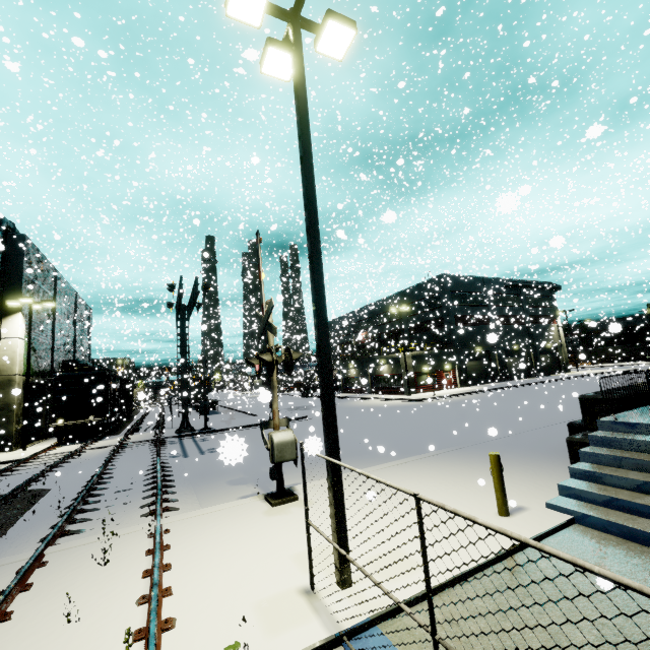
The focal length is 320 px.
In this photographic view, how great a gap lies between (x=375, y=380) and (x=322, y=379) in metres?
39.8

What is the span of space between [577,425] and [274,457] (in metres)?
9.52

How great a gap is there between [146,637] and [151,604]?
39 centimetres

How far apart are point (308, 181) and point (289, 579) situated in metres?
6.38

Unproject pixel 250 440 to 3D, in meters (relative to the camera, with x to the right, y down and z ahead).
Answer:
(-4.32, 6.67, 18.80)

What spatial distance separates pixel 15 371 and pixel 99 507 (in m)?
19.2

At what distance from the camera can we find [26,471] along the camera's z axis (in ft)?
49.6

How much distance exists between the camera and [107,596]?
16.2 ft

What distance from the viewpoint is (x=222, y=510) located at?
26.1ft

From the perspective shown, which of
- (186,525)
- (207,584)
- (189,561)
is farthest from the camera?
(186,525)

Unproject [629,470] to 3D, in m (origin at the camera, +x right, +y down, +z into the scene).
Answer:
(6.09, 2.92, 6.51)

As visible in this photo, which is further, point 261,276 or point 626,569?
point 261,276

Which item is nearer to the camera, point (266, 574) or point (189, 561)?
point (266, 574)

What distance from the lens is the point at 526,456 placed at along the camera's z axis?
10070 millimetres

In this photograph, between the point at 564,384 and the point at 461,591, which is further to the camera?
the point at 564,384

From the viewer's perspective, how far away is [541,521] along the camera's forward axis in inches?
237

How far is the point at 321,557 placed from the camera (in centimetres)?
550

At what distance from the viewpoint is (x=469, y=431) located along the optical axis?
15828 mm

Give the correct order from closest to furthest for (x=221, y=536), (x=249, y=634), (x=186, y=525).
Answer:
1. (x=249, y=634)
2. (x=221, y=536)
3. (x=186, y=525)

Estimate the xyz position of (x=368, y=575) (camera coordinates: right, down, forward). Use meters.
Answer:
(0.44, 2.58, 3.35)

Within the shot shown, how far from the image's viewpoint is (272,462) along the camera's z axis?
799cm

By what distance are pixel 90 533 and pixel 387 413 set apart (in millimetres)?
20129

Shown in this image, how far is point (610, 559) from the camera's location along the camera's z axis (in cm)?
495
